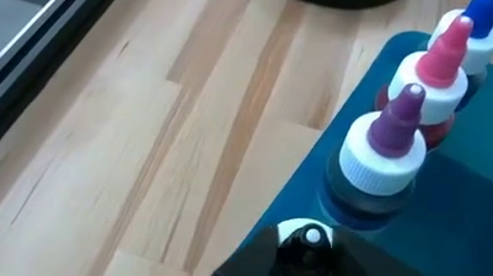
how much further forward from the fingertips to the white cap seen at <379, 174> 0.031 m
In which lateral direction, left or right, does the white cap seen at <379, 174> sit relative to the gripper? right
